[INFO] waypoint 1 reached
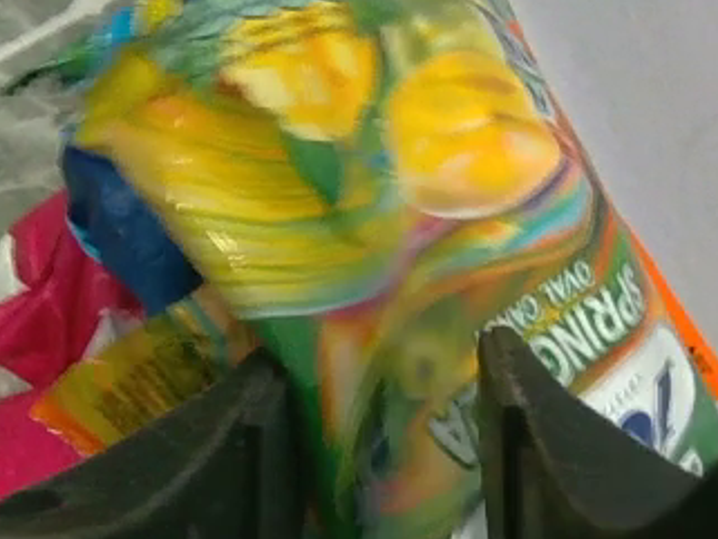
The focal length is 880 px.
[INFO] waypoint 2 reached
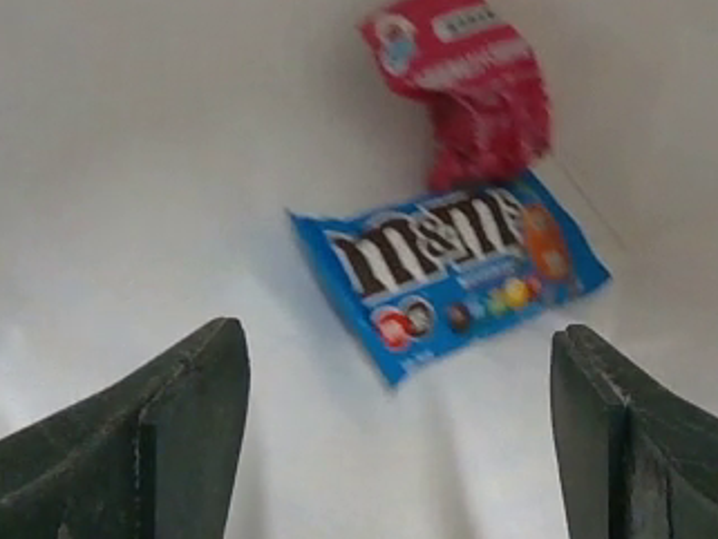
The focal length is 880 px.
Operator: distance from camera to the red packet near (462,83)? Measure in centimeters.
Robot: Approx. 31.1 cm.
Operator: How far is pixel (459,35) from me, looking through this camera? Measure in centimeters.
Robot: Approx. 31.1 cm.
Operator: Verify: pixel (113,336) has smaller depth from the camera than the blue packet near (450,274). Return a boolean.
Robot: True
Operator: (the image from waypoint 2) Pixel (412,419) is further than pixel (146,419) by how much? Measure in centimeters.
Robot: Approx. 22.9 cm.
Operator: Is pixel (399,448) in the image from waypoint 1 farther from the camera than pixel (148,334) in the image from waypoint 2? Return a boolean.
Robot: False
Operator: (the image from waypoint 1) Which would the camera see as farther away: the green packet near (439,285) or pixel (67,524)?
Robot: The green packet near (439,285).
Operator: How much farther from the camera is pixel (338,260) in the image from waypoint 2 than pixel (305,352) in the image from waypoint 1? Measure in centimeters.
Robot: 17.3 cm.
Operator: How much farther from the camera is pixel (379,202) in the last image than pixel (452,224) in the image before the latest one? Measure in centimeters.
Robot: 18.7 cm.
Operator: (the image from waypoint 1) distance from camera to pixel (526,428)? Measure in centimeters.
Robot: Approx. 9.5 cm.
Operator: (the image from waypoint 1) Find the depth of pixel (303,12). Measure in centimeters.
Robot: Approx. 14.6 cm.
